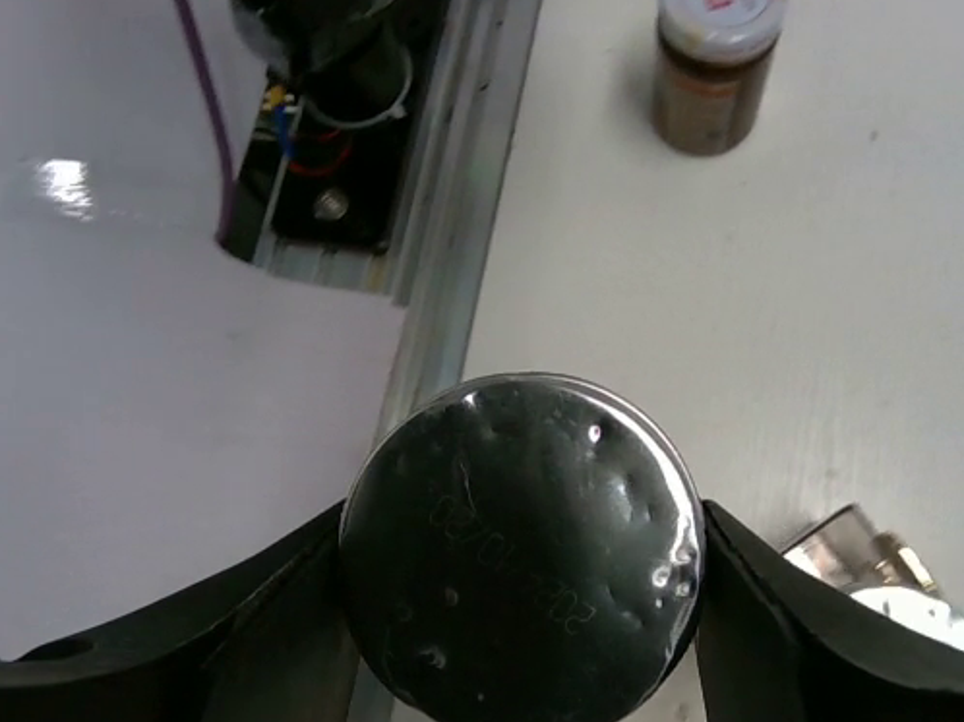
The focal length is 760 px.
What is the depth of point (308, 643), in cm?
10.8
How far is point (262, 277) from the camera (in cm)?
43.9
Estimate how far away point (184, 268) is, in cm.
44.3
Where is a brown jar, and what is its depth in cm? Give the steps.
Pixel: (723, 2)
Endpoints: (658, 51), (771, 57)
Apparent size = √((771 − 658)² + (57 − 51)²) = 113 px
Real size ≈ 5.4 cm
Distance from the camera = focal length × real size / apparent size = 760 × 5.4 / 113 = 36.3 cm
